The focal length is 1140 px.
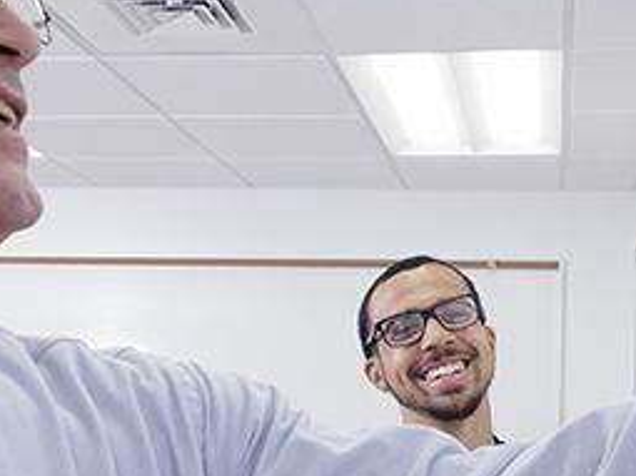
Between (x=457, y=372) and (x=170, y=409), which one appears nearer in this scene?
(x=170, y=409)

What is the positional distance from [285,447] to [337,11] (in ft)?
6.30

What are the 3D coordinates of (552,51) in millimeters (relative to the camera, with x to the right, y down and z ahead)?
(607, -479, 2930)

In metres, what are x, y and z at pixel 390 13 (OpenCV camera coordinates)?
(0.18, -0.52, 2.72)

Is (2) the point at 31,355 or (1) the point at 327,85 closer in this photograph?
(2) the point at 31,355

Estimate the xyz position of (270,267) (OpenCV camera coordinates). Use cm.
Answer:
(-18, 13, 470)

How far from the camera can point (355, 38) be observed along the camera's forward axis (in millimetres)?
2902

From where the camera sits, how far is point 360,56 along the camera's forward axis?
3.06 meters

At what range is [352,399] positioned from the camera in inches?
177

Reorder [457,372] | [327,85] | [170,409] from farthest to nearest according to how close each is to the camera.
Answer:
[327,85], [457,372], [170,409]

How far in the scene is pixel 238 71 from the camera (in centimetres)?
324

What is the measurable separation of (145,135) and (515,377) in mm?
1663

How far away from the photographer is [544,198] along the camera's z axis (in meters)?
4.53

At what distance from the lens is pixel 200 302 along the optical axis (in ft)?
15.5

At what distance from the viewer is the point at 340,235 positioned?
15.3ft

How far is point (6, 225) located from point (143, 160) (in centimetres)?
359

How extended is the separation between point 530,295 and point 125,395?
366 cm

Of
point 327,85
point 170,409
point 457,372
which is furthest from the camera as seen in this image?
point 327,85

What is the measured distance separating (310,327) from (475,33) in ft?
6.64

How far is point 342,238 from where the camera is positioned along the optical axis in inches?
184

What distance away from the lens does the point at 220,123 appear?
379 cm

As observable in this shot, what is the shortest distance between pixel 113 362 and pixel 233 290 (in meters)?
3.76

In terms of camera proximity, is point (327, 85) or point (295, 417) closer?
point (295, 417)
